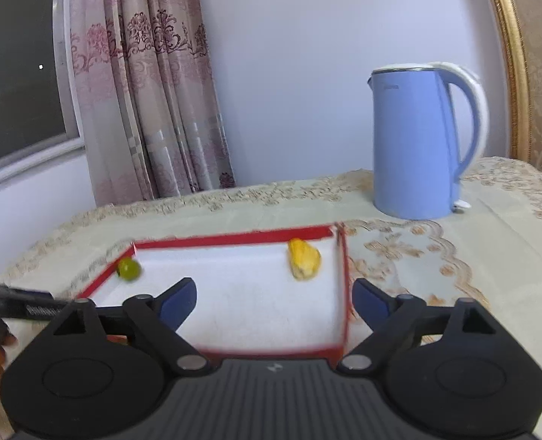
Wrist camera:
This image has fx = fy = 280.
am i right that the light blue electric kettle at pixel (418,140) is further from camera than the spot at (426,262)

yes

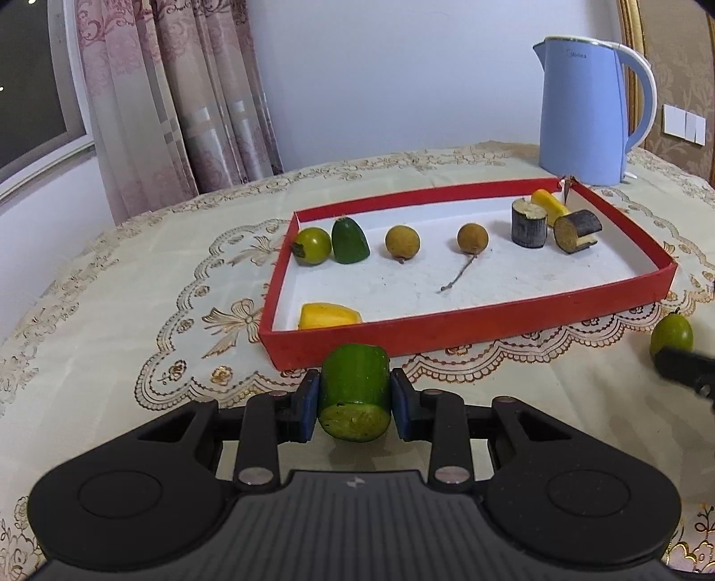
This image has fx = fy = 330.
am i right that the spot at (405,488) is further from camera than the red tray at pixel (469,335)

no

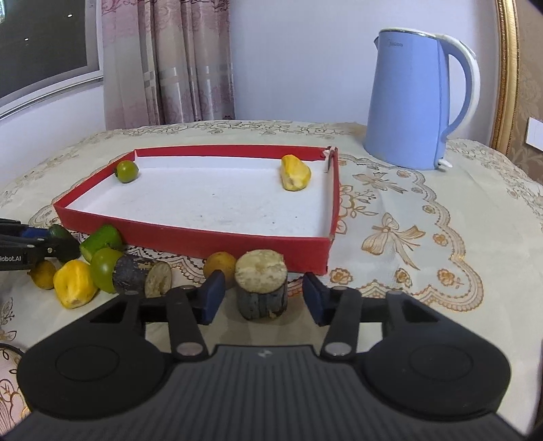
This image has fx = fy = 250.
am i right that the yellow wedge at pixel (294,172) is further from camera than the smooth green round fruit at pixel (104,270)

yes

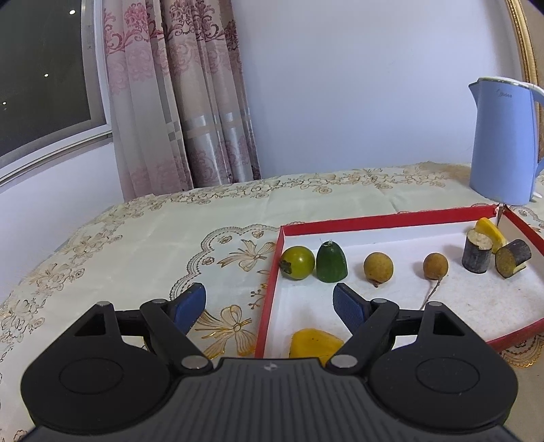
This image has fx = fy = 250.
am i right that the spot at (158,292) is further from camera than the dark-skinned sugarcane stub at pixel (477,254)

yes

